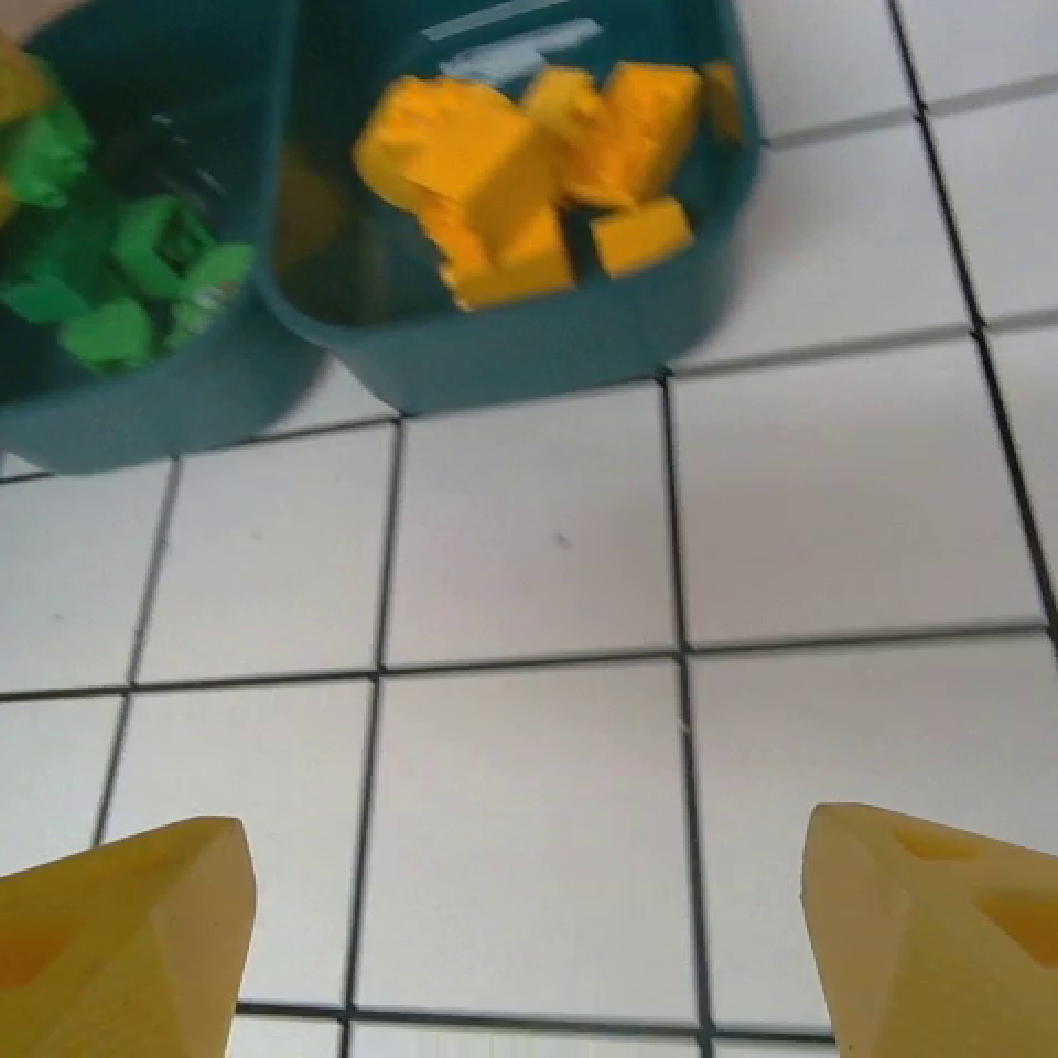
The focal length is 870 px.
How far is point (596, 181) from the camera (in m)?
0.318
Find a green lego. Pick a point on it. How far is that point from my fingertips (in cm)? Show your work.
Where the fingertips would meet: at (523, 859), depth ≈ 9.3 cm
Green lego: at (159, 241), depth ≈ 36.8 cm
Ahead = object depth − fingertip depth = 36.8 − 9.3 = 27.5 cm
Right of the fingertips ≈ -14.8 cm
Down from the fingertips ≈ -16.1 cm
Straight-line distance = √(ahead² + right² + down²) = √(27.5² + (-14.8)² + (-16.1)²) = 35.1 cm
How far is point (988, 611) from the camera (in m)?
0.239
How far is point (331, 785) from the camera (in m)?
0.276
